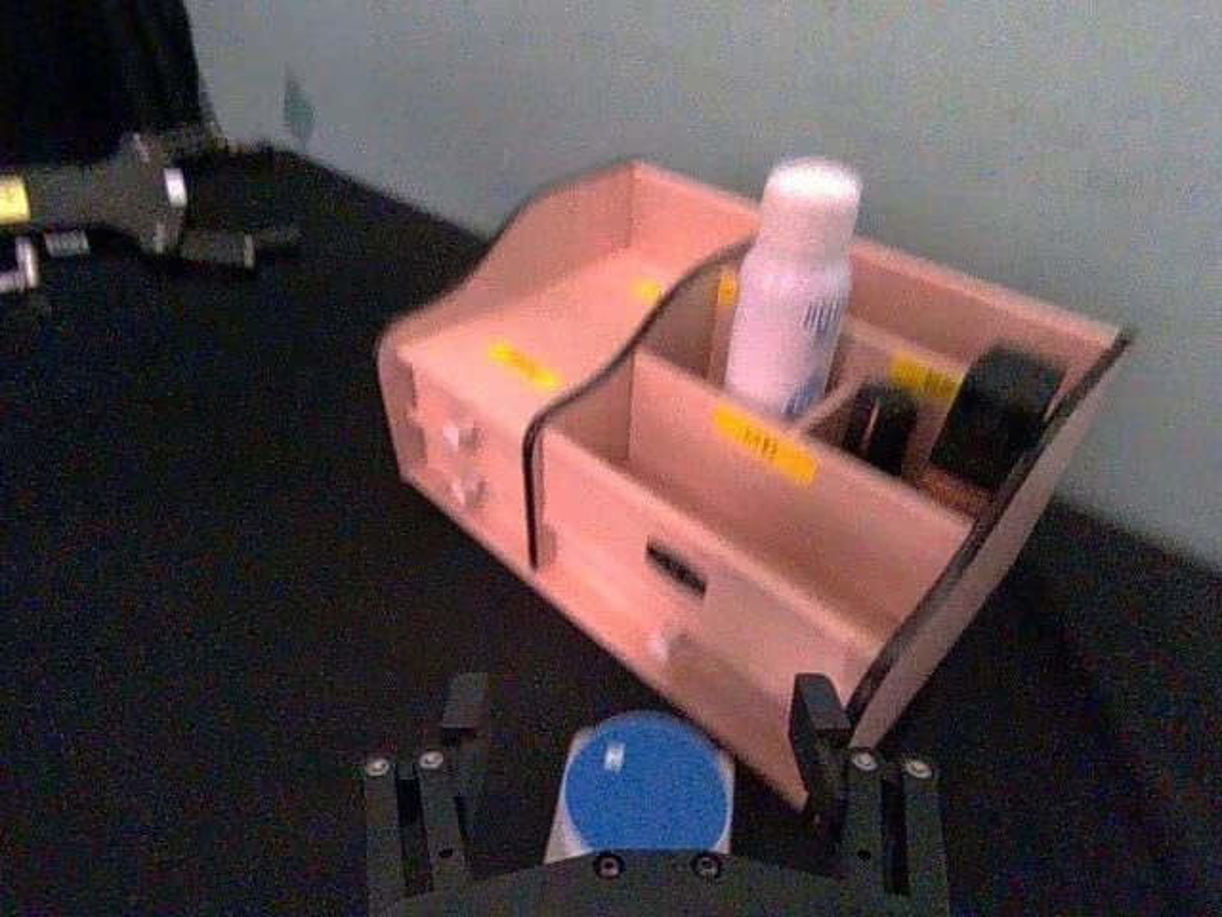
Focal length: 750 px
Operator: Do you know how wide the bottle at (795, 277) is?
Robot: 41mm
